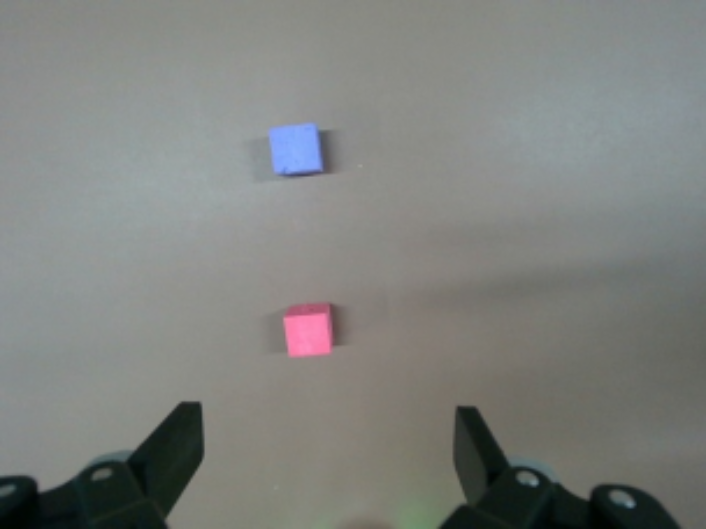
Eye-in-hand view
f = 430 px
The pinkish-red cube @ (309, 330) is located 43.2cm from the end effector's fingertips.
